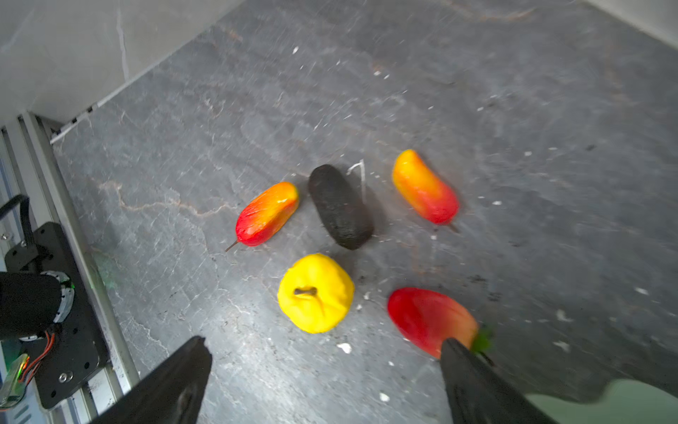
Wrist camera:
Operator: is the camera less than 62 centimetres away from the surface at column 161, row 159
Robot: yep
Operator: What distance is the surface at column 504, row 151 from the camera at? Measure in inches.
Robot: around 10.5 inches
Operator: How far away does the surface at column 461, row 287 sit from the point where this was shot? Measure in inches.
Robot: around 9.3 inches
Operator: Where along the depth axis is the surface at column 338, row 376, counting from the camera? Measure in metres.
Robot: around 0.228 metres
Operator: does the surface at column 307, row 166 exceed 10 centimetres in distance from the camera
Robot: yep
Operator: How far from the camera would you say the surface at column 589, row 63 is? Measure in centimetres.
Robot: around 28.4 centimetres
